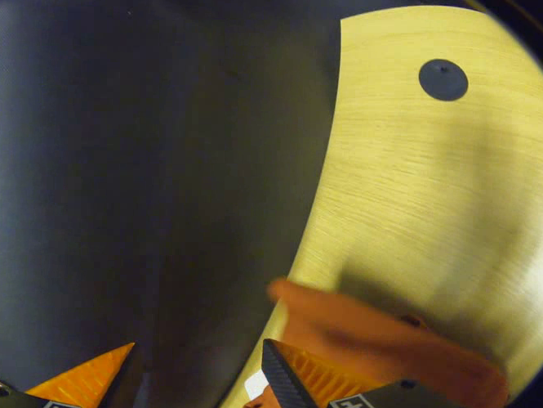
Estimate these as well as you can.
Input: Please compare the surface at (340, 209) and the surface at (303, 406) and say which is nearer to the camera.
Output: The surface at (303, 406).
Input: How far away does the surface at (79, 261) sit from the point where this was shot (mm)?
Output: 162 mm.
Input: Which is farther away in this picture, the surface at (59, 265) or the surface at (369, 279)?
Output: The surface at (369, 279).
